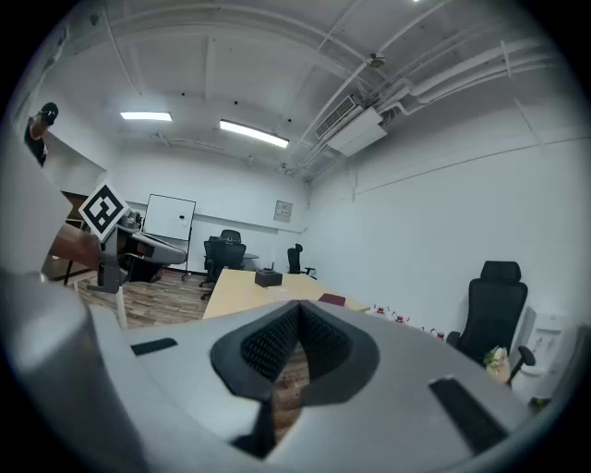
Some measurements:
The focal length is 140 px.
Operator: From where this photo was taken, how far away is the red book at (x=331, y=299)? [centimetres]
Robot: 82.9 cm
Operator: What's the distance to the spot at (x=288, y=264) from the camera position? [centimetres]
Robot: 372.5 cm
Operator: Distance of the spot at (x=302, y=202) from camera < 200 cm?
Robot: No
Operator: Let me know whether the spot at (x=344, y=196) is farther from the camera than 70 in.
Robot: Yes
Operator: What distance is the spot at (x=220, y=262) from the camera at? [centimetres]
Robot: 186.3 cm
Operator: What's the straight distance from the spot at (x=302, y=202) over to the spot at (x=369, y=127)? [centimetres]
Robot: 259.3 cm
